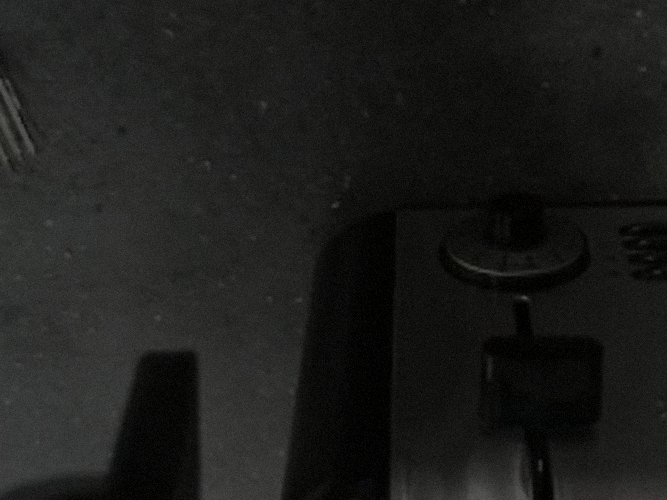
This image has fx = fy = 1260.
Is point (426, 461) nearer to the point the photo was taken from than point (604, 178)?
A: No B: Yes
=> B
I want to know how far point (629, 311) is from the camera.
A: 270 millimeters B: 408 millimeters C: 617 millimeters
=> B
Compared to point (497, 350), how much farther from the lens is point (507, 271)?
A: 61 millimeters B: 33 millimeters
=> A
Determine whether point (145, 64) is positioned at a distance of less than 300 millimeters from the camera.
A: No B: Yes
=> A
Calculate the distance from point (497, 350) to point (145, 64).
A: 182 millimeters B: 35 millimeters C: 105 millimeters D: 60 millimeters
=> A
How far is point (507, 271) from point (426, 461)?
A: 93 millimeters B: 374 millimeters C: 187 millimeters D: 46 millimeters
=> A
